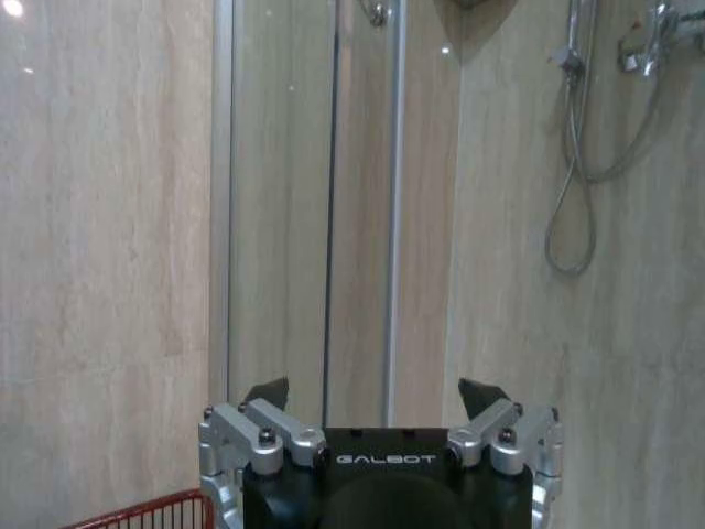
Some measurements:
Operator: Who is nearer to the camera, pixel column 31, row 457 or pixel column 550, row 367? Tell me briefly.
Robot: Going with pixel column 31, row 457.
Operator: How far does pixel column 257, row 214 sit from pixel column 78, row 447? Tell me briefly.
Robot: Roughly 18.3 inches.
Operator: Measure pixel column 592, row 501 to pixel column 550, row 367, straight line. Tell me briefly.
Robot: About 11.0 inches, straight-line.
